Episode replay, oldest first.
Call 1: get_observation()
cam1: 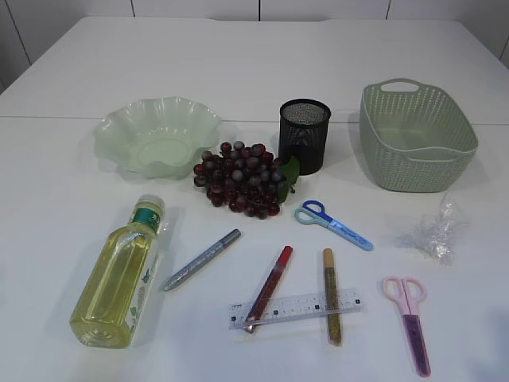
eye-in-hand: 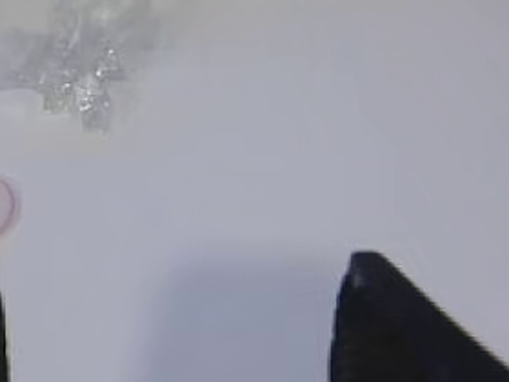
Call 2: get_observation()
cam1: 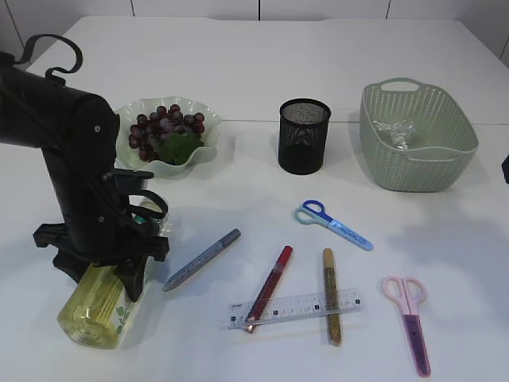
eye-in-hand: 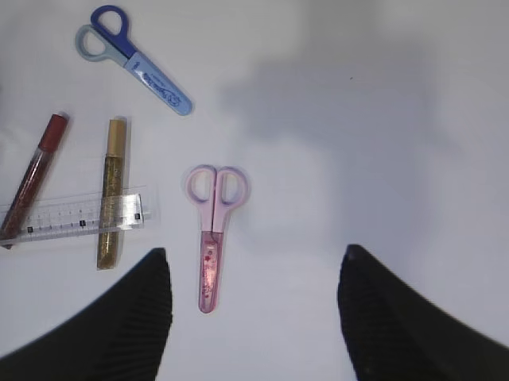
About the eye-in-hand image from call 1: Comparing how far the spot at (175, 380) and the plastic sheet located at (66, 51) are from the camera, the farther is the plastic sheet located at (66, 51).
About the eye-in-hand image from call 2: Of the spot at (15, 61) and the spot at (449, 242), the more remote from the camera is the spot at (15, 61).
